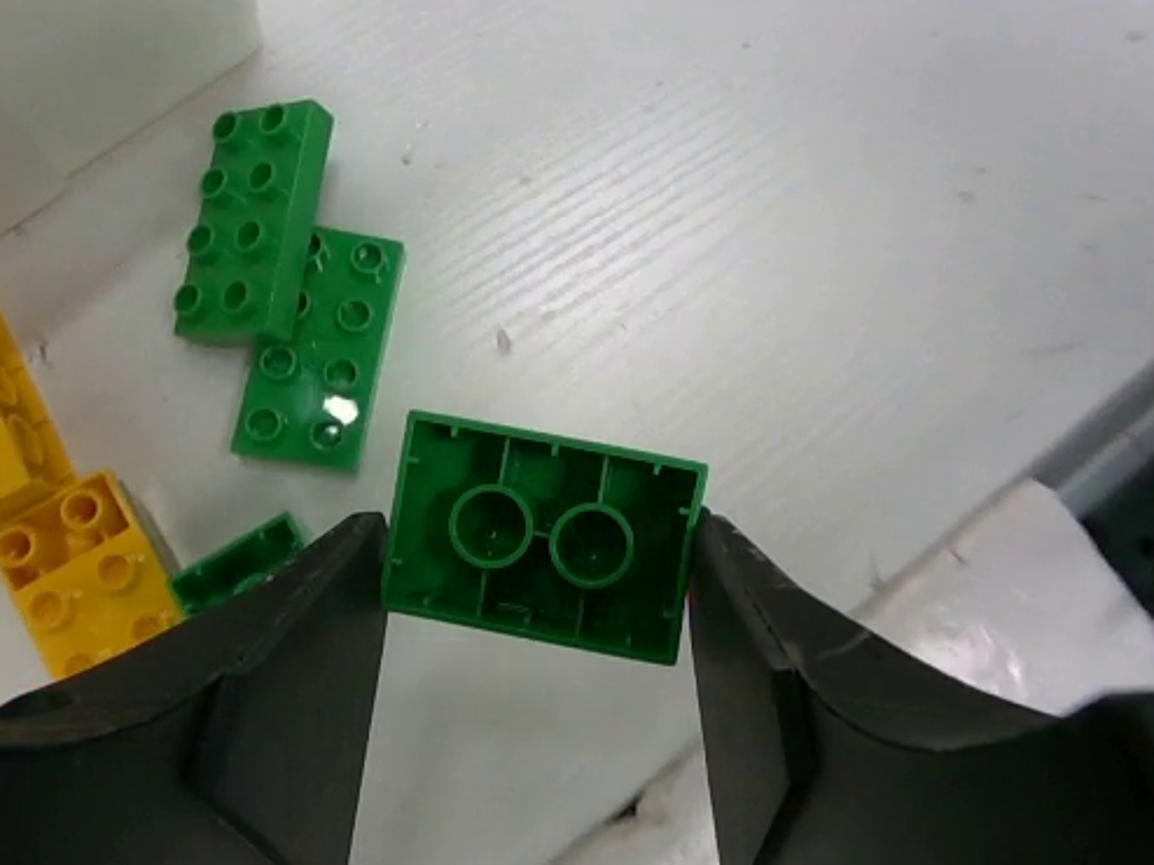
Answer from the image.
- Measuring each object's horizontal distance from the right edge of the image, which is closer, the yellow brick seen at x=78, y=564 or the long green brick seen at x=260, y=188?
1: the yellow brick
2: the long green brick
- 2
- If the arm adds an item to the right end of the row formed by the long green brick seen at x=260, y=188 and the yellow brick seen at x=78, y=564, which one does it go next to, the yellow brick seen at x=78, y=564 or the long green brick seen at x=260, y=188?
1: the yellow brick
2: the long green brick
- 2
